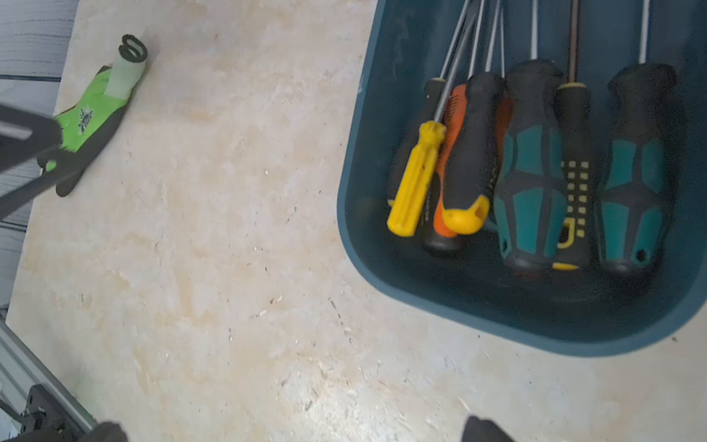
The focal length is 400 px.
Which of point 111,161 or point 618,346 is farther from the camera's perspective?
point 111,161

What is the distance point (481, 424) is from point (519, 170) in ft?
0.47

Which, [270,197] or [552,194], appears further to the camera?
[270,197]

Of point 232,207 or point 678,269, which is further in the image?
point 232,207

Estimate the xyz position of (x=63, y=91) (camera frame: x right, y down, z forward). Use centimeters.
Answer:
(-41.8, -17.3, 51.4)

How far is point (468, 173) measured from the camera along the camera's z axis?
0.22 m

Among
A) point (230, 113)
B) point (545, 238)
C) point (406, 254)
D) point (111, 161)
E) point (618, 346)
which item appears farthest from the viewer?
point (111, 161)

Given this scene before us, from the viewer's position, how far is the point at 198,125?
1.280ft

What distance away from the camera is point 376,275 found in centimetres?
22.7

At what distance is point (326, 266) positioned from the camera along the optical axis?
0.32 metres

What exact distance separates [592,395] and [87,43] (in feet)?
2.10

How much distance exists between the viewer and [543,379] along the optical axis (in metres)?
0.25

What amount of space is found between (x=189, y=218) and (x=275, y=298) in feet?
0.42

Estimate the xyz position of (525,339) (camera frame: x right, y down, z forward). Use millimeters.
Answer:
(75, 49, 196)

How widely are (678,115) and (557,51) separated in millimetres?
70

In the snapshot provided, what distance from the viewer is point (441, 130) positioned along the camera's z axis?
25.2 cm

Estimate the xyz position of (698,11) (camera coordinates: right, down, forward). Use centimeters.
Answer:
(17.4, -10.2, 22.9)

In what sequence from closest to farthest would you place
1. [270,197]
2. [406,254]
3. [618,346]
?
[618,346]
[406,254]
[270,197]

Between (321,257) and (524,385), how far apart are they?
0.499 ft

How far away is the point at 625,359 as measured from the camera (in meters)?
0.24

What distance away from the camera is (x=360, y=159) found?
24.7 cm

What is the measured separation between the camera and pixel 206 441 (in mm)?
353

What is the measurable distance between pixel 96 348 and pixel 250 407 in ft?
0.75
